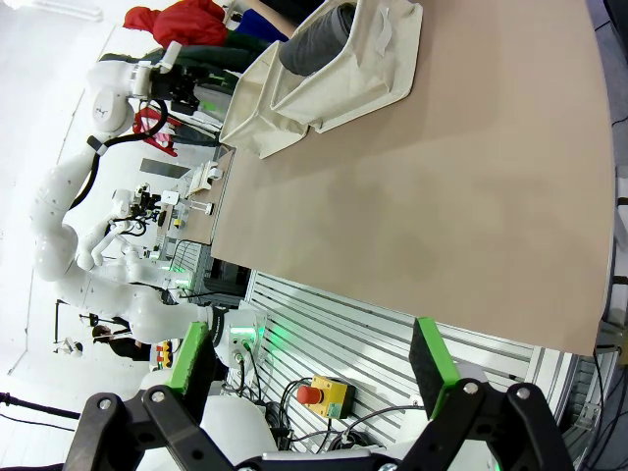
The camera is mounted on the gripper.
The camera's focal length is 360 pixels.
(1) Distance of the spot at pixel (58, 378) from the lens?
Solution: roughly 351.7 cm
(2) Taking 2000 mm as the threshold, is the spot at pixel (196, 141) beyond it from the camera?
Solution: yes
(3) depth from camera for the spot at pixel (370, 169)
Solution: roughly 56.1 cm
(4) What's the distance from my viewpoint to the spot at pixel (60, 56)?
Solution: roughly 361.5 cm
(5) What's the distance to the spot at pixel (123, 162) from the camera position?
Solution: roughly 414.4 cm
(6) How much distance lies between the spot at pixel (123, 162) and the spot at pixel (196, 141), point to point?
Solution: roughly 116.1 cm
